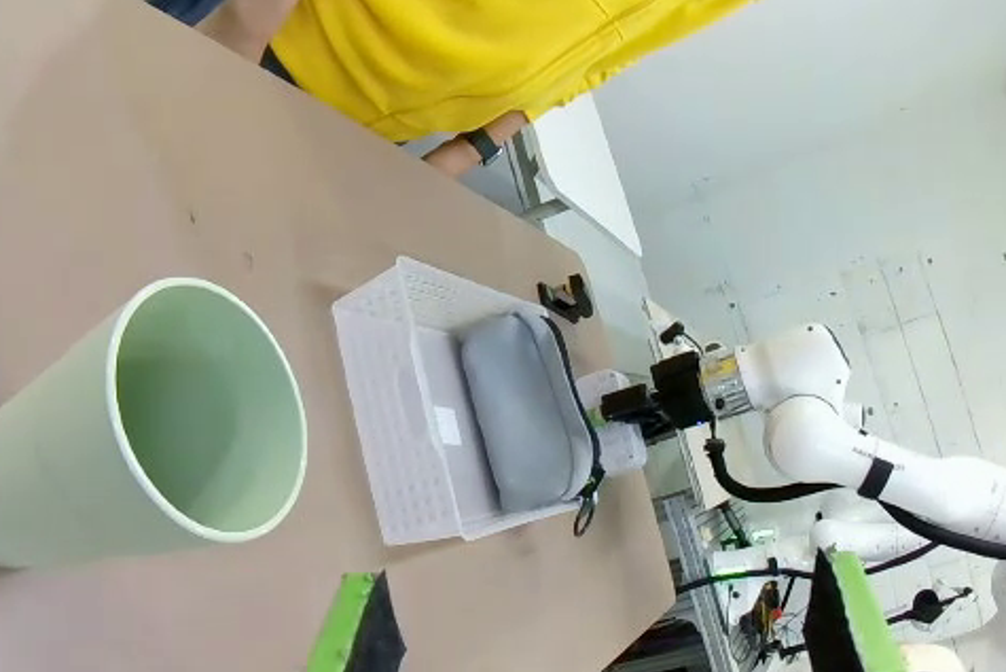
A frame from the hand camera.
Q: How long is the grey pouch in actual size in m? Number only.
A: 0.180
